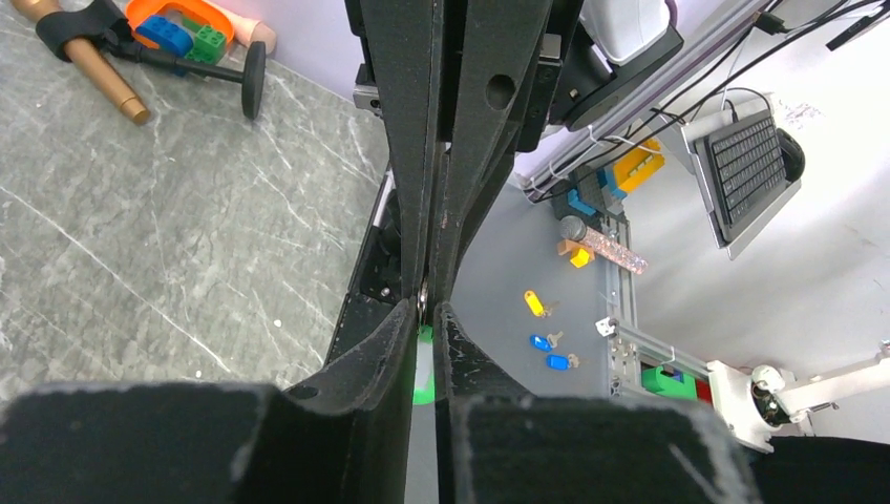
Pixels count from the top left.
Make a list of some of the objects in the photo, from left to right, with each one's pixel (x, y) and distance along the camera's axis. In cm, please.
blue toy block: [171, 38], 61.8 cm
green toy block: [209, 40], 65.1 cm
wooden handle mallet: [248, 30], 71.9 cm
yellow key tag: [534, 303], 80.4 cm
blue toy block: [554, 361], 77.1 cm
orange block: [565, 247], 89.9 cm
green toy block: [656, 380], 88.8 cm
black keyboard: [744, 163], 65.6 cm

